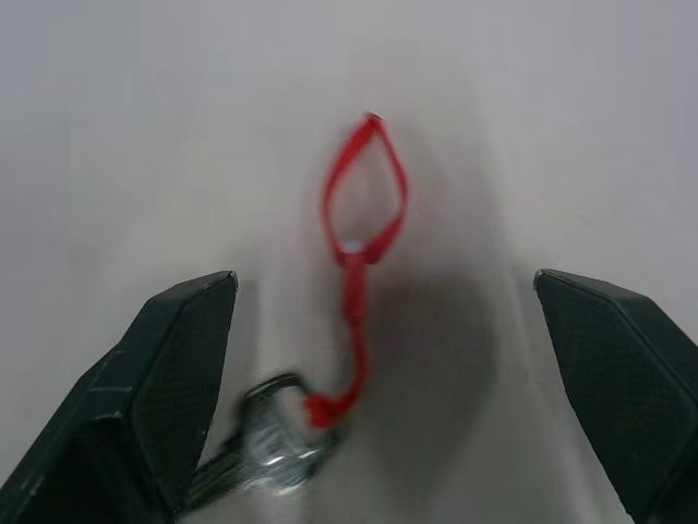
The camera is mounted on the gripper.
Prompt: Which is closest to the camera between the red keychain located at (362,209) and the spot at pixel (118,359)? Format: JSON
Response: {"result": "spot at pixel (118,359)"}

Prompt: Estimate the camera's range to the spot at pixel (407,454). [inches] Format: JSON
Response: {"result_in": 3.7}

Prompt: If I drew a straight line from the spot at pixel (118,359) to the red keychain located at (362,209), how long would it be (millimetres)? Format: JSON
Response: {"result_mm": 77}

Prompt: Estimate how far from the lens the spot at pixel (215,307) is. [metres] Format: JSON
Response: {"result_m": 0.087}

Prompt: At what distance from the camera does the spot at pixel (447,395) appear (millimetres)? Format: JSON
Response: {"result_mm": 101}

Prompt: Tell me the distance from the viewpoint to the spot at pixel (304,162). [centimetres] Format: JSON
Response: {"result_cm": 13.1}

